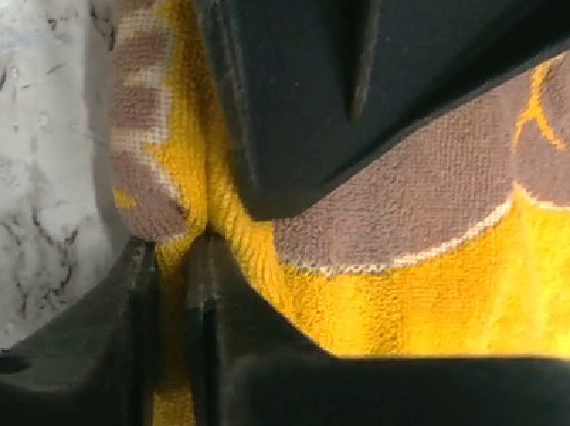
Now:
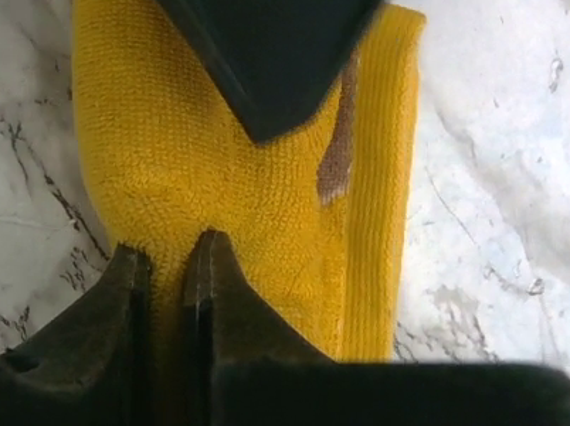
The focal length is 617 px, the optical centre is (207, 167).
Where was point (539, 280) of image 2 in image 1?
hidden
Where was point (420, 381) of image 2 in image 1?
on the gripper
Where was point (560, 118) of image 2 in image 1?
out of view
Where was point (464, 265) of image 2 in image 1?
hidden
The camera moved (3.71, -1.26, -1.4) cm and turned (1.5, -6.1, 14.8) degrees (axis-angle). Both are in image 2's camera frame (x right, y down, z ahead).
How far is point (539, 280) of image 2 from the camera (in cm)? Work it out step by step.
In image 1: hidden, so can't triangulate
Depth: about 22.7 cm
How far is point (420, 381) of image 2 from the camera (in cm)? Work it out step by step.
In image 1: it moves with the camera, so can't triangulate
Depth: about 3.3 cm
